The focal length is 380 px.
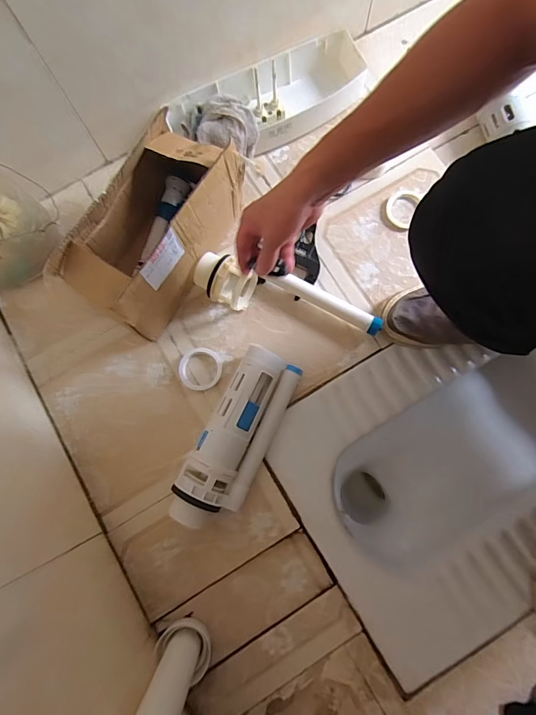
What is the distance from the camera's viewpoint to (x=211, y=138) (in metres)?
0.642

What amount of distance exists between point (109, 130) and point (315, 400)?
60.4 cm

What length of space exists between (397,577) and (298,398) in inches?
12.25

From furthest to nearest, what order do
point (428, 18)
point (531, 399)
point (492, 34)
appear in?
point (428, 18) → point (531, 399) → point (492, 34)

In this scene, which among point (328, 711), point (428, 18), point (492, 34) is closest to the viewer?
point (492, 34)

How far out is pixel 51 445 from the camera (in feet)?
2.006

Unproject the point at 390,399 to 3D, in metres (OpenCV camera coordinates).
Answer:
(0.204, 0.070, 0.642)

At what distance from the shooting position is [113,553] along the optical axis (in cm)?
60.4

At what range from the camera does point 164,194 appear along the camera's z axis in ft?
2.199

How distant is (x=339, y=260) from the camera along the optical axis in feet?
2.265

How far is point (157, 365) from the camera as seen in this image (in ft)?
2.168

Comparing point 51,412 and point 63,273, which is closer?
point 63,273

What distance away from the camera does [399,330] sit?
2.091 ft

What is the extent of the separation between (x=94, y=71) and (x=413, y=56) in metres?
0.490

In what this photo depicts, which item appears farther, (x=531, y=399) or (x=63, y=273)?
(x=531, y=399)

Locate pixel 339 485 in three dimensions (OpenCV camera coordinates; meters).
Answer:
(0.137, 0.247, 0.737)

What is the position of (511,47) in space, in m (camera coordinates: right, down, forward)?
(0.208, -0.264, 0.327)

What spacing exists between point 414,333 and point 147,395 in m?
0.453

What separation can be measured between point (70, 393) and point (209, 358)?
0.793 feet

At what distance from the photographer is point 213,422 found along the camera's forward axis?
1.898 feet

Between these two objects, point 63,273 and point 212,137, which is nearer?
point 63,273

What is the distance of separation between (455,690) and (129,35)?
3.505 feet

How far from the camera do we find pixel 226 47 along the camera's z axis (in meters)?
0.718
